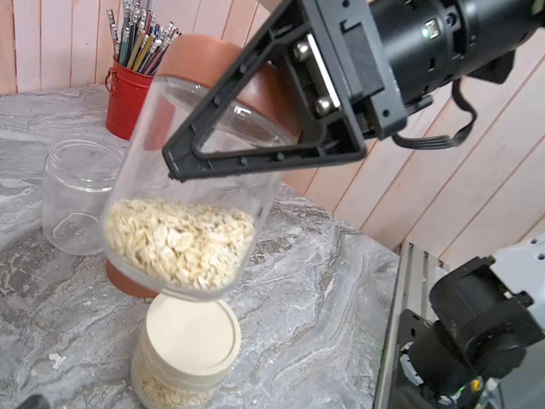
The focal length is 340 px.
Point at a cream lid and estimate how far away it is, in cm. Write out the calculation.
Location: (193, 331)
Opposite edges: (142, 336), (239, 347)
Span in pixels = √((239 - 142)² + (347 - 336)²) = 98 px
Physical span ≈ 7.6 cm
Distance = focal length · physical span / span in pixels = 340 · 7.6 / 98 = 26.4 cm
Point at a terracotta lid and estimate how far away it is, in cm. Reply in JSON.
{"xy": [199, 57], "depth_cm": 15.1}
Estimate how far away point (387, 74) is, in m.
0.138
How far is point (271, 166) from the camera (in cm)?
13.9
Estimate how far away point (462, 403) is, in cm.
38.3
